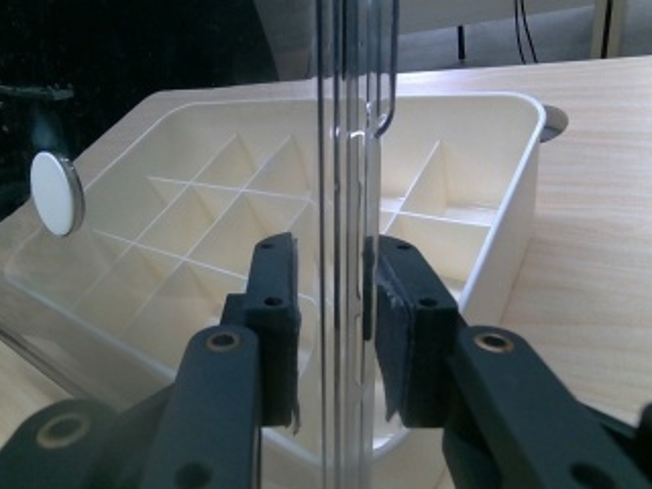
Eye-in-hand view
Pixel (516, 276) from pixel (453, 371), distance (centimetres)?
roughly 18.5 centimetres
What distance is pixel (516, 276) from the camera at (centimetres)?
roughly 24.1 centimetres
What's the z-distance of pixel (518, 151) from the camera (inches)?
roughly 9.8 inches
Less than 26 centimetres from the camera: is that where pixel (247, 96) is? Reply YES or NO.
YES
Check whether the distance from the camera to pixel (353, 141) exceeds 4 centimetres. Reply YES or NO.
YES
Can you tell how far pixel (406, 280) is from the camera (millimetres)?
roughly 87 millimetres
